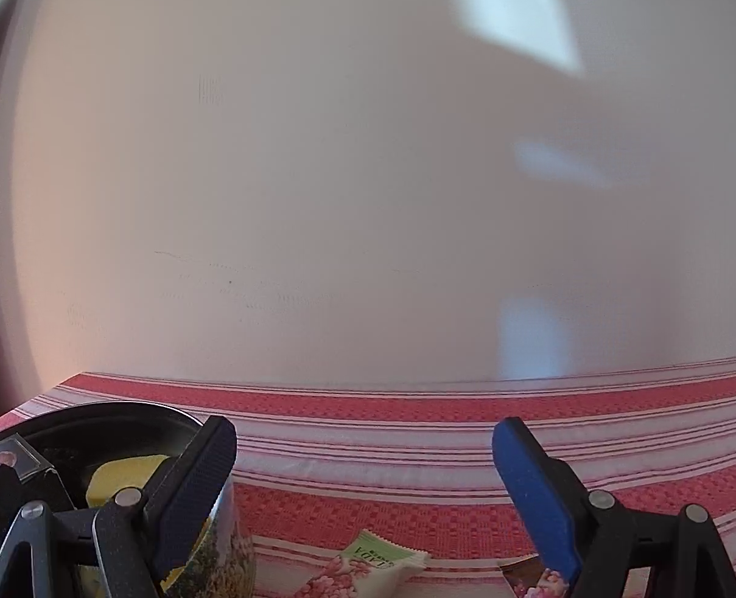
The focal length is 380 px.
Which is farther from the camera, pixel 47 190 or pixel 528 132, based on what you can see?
pixel 47 190

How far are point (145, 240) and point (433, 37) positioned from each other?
0.428 meters

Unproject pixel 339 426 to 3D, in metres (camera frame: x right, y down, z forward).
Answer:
(-0.025, 0.115, 0.325)

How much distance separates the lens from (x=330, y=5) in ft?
1.070

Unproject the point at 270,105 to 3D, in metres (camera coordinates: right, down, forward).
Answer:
(-0.106, -0.215, 0.366)

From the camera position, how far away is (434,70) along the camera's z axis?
1.086 ft

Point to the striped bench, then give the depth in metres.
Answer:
(420,447), 0.283 metres

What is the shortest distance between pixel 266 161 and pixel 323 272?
140 millimetres

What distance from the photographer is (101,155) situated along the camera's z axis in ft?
1.360

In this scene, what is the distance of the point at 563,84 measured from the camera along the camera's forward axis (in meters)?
0.310

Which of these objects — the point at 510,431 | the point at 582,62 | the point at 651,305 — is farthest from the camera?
the point at 651,305

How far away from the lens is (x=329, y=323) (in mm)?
414

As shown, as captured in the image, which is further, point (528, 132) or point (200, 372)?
point (200, 372)

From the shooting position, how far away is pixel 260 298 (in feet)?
1.382

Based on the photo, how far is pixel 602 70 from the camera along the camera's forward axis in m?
0.295

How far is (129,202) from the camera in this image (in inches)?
16.67

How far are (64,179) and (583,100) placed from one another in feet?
2.381

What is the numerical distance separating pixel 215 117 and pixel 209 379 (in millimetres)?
337
